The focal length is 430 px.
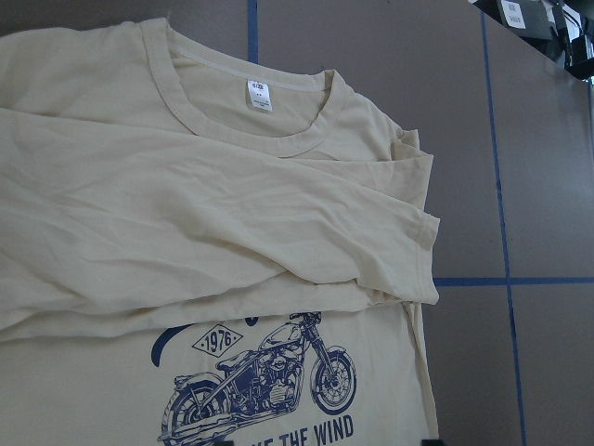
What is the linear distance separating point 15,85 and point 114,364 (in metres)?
0.176

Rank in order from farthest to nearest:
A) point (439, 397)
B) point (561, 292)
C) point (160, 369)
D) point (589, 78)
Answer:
point (589, 78) > point (561, 292) > point (439, 397) > point (160, 369)

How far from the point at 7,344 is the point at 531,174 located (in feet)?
2.283

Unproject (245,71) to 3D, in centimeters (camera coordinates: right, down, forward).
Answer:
(-4.3, -12.8, 35.7)

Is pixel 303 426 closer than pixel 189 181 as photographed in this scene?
No

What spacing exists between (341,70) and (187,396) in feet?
1.076

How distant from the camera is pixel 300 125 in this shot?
38.7 cm

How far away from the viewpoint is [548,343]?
2.050 ft

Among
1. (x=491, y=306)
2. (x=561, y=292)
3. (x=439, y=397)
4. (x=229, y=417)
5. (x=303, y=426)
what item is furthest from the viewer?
(x=561, y=292)

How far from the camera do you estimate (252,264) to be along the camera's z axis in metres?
0.328

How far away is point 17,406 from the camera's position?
0.231 meters

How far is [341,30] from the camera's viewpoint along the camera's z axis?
1.451ft

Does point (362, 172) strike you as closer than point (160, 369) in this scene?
No

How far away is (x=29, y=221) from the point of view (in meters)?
0.244

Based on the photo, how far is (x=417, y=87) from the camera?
1.684ft

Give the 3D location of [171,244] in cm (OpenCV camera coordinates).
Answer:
(-8.6, 1.3, 29.5)

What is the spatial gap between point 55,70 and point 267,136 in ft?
0.524

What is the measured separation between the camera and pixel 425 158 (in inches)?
17.67

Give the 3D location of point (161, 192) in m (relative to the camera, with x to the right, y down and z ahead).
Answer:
(-0.093, -0.022, 0.297)

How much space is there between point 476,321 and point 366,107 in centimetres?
28.7

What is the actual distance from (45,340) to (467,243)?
1.491 feet

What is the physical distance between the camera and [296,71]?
1.299 feet

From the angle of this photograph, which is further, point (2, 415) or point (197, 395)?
point (197, 395)
